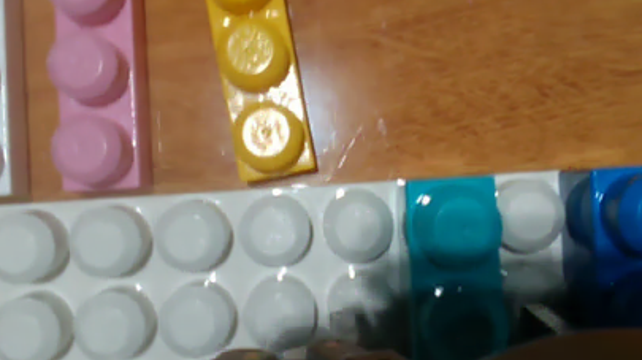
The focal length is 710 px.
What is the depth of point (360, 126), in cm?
30.6
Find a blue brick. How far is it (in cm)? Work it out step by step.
Pixel: (454, 218)
Endpoints: (411, 279), (499, 273)
Size in the image = sqrt((499 - 411)^2 + (279 - 273)^2) = 88 px
Actual size ≈ 3.0 cm
Distance from the camera = focal length * actual size / size in the image = 710 * 3.0 / 88 = 24.2 cm
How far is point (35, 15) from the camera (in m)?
0.308
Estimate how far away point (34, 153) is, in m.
0.307
